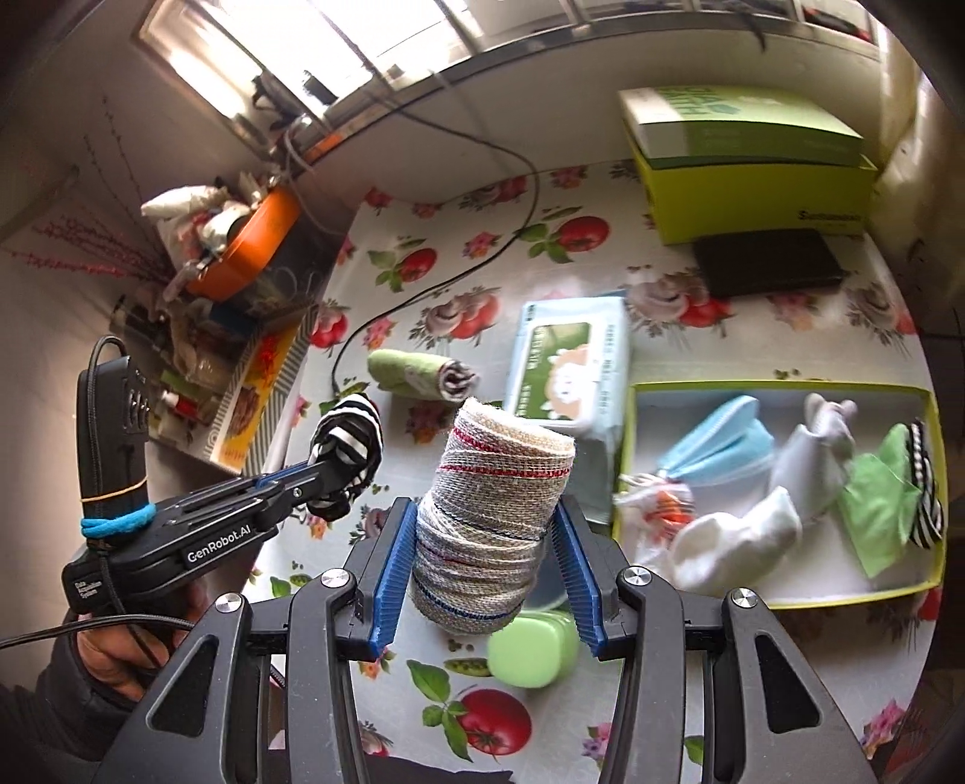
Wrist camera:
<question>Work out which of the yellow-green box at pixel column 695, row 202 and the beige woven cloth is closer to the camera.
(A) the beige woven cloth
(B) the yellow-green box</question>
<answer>A</answer>
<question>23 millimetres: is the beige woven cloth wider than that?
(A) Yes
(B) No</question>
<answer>A</answer>
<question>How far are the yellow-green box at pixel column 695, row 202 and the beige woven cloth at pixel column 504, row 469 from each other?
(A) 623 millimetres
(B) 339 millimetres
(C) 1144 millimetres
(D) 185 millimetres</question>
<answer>B</answer>
